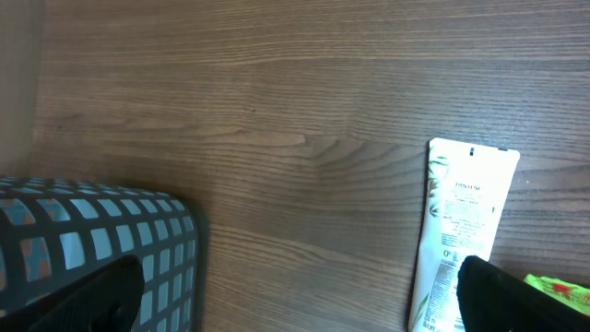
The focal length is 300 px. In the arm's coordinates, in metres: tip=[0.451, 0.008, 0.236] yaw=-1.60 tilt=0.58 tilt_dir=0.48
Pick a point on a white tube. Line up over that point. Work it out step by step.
White tube: pixel (470, 167)
Going straight down, the gripper lands at: (361, 207)
Gap right in the image ≈ 0.102 m
Gap up in the image ≈ 0.043 m
Image right, in the arm's axes = (cos(yaw), sin(yaw)) = (cos(-1.60), sin(-1.60)) = (-0.029, -1.000)
Image up, in the arm's axes = (-sin(yaw), cos(yaw)) = (1.000, -0.029)
Move = gap right × image right + gap up × image up = 0.102 × (-0.029, -1.000) + 0.043 × (1.000, -0.029) = (0.040, -0.103) m
New position = tip + move = (0.451, 0.008) + (0.040, -0.103) = (0.491, -0.095) m
Distance to move = √(0.040² + (-0.103)²) = 0.110 m
Lined up before moving (within 0.02 m)? 0.110 ≥ 0.02, so no
